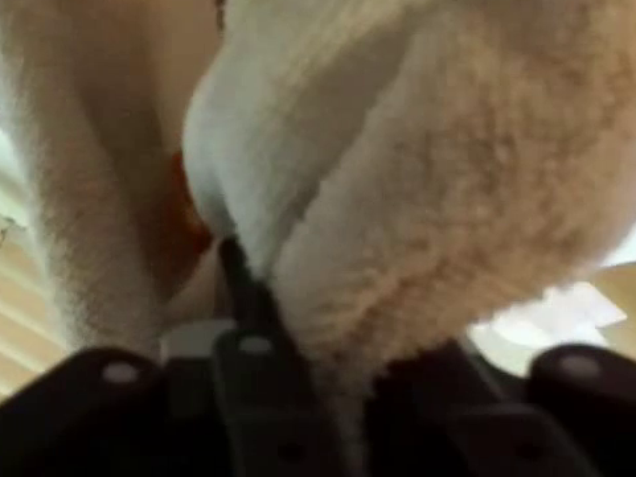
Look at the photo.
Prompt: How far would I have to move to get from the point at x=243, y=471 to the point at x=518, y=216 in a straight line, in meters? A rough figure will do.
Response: ~0.05 m

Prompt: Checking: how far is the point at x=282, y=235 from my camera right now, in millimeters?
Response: It's about 143 mm away.

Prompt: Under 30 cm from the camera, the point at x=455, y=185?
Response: Yes

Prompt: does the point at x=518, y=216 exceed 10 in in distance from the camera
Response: No

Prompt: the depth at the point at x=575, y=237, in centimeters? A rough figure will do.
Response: It's 13 cm away.

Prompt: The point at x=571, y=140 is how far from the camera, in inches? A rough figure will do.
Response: 5 in from the camera.

